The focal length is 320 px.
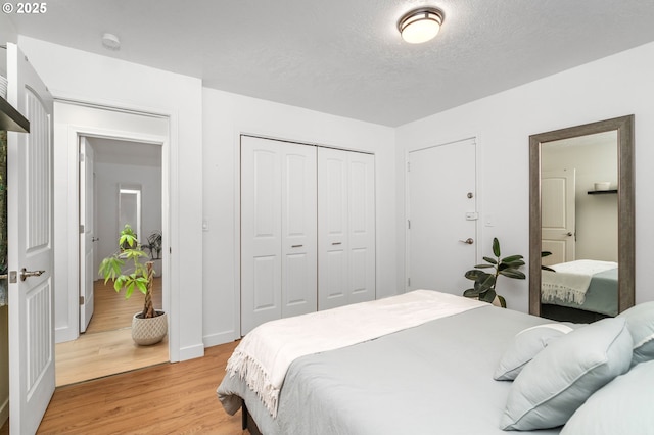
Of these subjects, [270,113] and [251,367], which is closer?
[251,367]

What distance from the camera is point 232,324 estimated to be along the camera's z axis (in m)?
3.06

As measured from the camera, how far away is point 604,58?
241cm

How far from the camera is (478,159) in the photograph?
10.8ft

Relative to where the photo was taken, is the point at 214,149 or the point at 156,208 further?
the point at 156,208

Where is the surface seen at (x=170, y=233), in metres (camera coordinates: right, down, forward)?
(-1.32, 0.13, 2.66)

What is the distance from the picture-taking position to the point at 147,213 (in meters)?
6.30

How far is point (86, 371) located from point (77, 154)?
6.59ft

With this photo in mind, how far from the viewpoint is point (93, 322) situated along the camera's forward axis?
11.6 feet

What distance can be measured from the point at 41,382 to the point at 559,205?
390cm

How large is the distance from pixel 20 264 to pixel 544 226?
11.8 ft

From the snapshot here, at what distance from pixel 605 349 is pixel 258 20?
2246 mm

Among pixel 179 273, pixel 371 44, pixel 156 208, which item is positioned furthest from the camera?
pixel 156 208

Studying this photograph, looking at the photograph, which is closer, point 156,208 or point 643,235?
point 643,235

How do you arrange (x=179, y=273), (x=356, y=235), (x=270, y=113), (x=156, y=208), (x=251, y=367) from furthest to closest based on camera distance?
1. (x=156, y=208)
2. (x=356, y=235)
3. (x=270, y=113)
4. (x=179, y=273)
5. (x=251, y=367)

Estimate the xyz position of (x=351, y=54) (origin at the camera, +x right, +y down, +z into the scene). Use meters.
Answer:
(0.18, -1.22, 2.36)

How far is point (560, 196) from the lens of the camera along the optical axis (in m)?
2.69

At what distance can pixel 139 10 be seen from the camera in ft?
6.06

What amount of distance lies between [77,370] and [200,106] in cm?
234

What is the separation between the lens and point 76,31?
6.73 feet

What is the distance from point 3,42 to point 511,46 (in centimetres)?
322

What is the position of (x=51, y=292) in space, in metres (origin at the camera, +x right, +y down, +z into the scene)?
(-1.80, 0.49, 2.06)

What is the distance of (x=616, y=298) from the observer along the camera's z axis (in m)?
2.37
